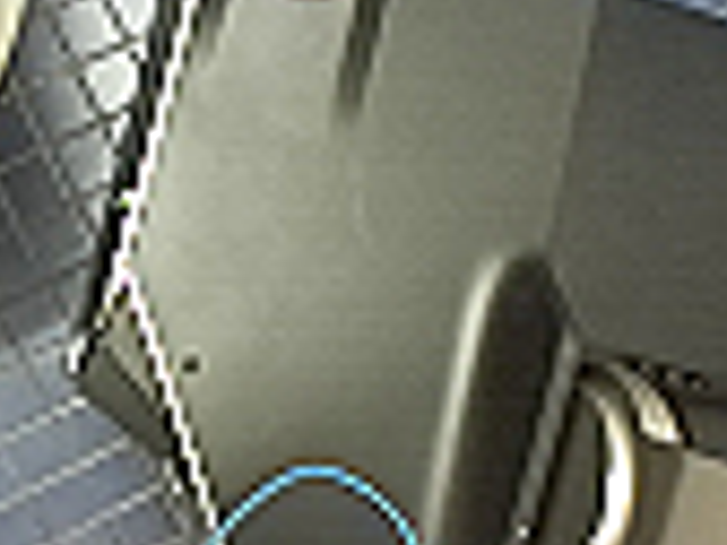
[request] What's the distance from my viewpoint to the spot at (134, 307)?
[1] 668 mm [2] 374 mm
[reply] [2] 374 mm
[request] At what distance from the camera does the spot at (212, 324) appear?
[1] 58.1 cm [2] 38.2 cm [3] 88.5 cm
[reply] [2] 38.2 cm
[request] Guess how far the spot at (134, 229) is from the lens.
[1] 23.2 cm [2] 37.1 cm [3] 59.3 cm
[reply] [2] 37.1 cm
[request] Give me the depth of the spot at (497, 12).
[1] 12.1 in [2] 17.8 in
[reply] [2] 17.8 in
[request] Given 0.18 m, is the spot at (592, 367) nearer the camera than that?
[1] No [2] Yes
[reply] [1] No
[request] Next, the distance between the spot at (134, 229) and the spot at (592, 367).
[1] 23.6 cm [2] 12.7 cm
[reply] [1] 23.6 cm
